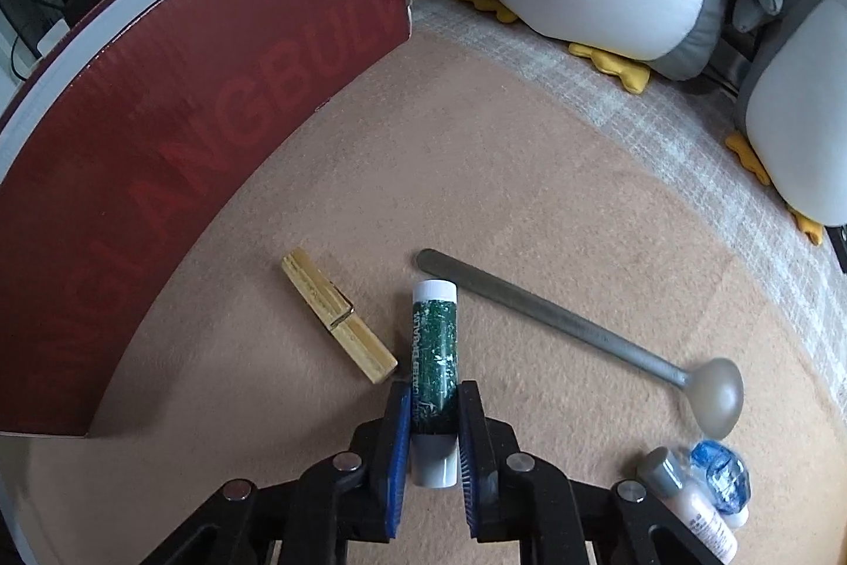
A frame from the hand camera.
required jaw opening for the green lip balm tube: 0.6 inches
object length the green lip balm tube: 2.8 inches
